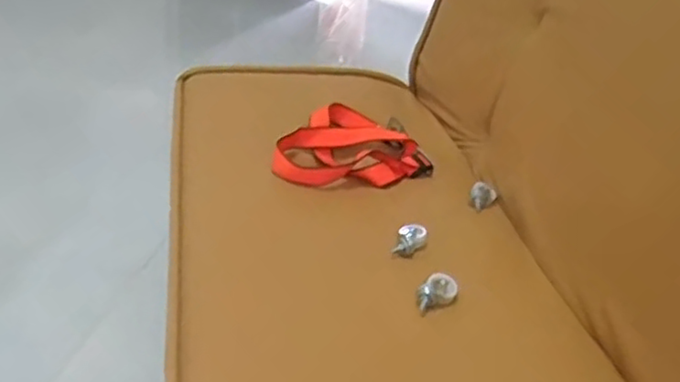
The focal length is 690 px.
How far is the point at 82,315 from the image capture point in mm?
1209

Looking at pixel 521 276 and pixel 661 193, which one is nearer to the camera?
pixel 661 193

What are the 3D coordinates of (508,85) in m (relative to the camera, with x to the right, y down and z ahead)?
(0.276, -0.173, 1.115)

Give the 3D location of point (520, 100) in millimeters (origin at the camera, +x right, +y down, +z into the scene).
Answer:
(285, -142, 1076)

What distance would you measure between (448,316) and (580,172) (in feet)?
0.90

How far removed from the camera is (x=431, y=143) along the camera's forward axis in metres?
1.25

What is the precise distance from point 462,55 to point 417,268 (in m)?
0.51

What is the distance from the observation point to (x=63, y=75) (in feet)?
8.70

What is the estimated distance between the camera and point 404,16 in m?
2.27

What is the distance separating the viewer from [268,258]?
0.88m

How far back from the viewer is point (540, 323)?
2.777ft

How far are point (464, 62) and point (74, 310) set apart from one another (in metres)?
0.81

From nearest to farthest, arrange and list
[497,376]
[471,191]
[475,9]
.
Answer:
[497,376] → [471,191] → [475,9]

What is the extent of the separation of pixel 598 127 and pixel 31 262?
40.42 inches

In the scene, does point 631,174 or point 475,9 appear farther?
point 475,9

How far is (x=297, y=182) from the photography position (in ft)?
3.42

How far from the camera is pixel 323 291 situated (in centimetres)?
84.0

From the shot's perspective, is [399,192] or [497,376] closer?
[497,376]

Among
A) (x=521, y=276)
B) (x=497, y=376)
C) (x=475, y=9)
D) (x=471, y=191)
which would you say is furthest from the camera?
(x=475, y=9)

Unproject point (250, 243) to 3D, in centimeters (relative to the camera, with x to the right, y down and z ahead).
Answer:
(-11.7, 6.8, 91.1)

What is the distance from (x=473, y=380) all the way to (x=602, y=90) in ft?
1.38

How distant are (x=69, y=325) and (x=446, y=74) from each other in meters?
0.80

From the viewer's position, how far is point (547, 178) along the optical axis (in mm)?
970
